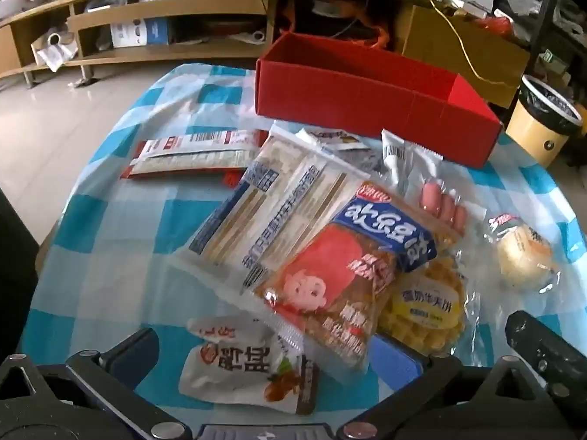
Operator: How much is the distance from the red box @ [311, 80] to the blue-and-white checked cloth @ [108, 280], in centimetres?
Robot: 27.3 centimetres
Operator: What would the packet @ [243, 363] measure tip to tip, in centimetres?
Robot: 8.3 centimetres
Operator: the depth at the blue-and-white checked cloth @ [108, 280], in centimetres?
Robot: 22.8 centimetres
